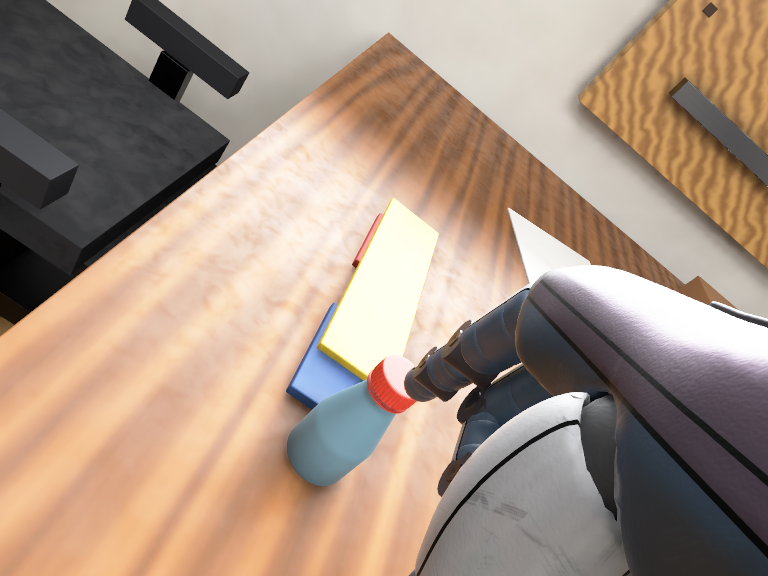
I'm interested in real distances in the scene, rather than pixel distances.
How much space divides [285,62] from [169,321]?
4.513 feet

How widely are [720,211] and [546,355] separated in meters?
1.733

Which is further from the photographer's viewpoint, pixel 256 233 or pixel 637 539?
pixel 256 233

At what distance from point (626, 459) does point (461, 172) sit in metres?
1.134

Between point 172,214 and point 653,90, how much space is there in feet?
4.298

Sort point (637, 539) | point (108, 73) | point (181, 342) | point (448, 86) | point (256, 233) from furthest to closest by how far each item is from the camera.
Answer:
point (448, 86), point (108, 73), point (256, 233), point (181, 342), point (637, 539)

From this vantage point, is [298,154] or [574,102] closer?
[298,154]

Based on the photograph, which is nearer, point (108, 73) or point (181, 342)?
point (181, 342)

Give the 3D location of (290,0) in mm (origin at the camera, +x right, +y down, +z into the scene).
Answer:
(-260, -800, 1584)

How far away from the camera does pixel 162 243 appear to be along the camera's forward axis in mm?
549

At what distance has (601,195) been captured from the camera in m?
1.689

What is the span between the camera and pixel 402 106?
3.934 feet

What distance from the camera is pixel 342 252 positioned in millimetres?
723

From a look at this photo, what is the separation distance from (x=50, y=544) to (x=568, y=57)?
61.40 inches

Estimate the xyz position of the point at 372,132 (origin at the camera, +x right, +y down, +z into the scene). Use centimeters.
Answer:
(-2.1, -27.8, 101.9)

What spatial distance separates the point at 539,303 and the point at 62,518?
366 millimetres

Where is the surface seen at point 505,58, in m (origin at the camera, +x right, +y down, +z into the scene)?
(0.330, -0.623, 1.546)

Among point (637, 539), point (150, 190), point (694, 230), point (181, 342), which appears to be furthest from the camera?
point (694, 230)

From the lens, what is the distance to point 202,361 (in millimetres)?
491

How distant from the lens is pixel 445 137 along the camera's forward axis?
123.9 centimetres

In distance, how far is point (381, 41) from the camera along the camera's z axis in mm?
1405

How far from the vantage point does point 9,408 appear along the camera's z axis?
1.233ft

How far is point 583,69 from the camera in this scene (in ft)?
4.984
